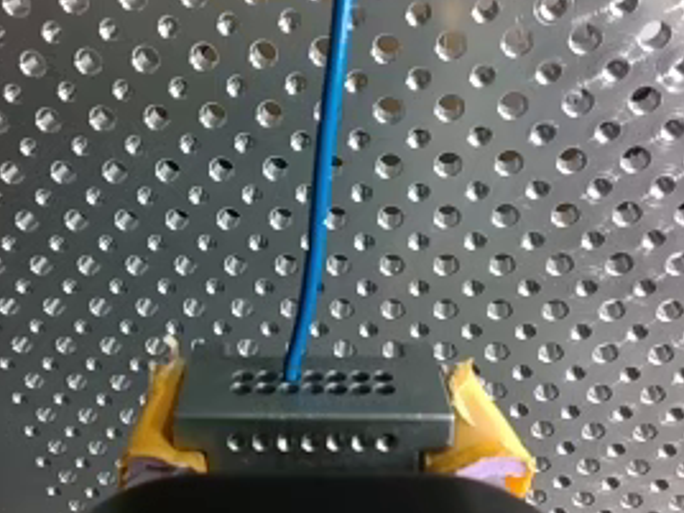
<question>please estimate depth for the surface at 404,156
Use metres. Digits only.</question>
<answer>0.267</answer>
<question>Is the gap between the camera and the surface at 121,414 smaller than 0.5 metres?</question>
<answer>yes</answer>
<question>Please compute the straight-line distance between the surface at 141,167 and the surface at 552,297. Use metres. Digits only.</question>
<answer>0.159</answer>
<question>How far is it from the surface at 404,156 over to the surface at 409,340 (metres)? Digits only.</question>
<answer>0.079</answer>
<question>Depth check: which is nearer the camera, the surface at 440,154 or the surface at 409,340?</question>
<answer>surface at 440,154</answer>
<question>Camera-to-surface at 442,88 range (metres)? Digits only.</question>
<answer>0.253</answer>
